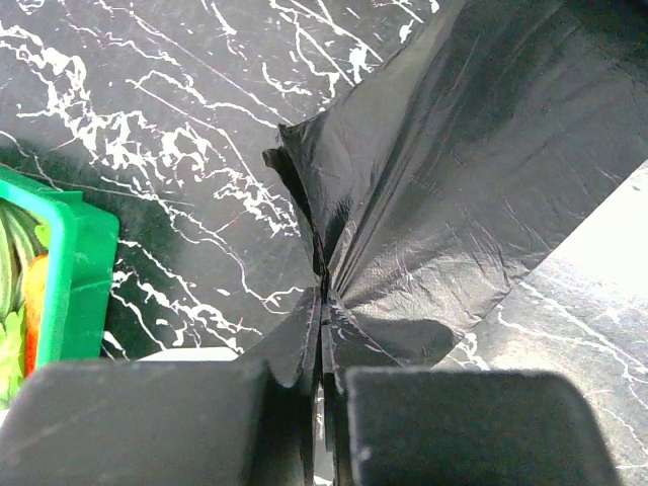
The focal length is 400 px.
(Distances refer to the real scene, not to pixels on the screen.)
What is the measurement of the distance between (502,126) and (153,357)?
31.2cm

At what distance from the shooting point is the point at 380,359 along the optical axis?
8.0 centimetres

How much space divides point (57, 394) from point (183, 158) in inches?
11.18

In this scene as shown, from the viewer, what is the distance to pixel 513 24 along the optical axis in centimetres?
20.2

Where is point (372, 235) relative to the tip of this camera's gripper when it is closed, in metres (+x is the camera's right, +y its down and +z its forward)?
(0.030, -0.026, 0.089)

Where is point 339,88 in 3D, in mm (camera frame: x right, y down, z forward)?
(9, -98, 243)

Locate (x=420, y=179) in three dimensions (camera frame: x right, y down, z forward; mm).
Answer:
(55, -39, 228)

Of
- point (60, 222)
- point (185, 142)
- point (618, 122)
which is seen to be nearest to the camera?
point (618, 122)

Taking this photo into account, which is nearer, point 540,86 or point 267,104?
point 540,86

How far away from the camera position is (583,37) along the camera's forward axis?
0.643 feet

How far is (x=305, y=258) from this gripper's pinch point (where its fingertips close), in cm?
11.9

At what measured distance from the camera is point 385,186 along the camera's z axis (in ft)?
0.759

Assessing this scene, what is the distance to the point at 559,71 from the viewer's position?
0.660 ft

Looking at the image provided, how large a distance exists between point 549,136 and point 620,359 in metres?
0.126

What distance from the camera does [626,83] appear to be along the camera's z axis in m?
0.194

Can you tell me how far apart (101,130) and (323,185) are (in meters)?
0.204

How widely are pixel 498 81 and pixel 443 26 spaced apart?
0.042 meters

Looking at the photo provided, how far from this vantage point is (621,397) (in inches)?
1.24

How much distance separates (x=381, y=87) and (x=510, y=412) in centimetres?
22.3

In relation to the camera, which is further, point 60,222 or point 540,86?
point 60,222

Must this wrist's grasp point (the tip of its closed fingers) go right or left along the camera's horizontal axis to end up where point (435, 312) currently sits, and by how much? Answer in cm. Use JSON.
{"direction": "right", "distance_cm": 6.9}

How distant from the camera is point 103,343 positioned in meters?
0.350

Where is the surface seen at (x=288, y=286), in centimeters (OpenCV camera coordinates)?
(-2.6, 2.7, 27.6)

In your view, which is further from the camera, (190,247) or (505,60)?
(190,247)

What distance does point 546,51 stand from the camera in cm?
20.1

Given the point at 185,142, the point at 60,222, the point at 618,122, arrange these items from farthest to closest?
the point at 185,142, the point at 60,222, the point at 618,122

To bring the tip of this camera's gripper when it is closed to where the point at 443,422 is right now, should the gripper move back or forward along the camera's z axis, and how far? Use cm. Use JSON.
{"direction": "back", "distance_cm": 11.4}
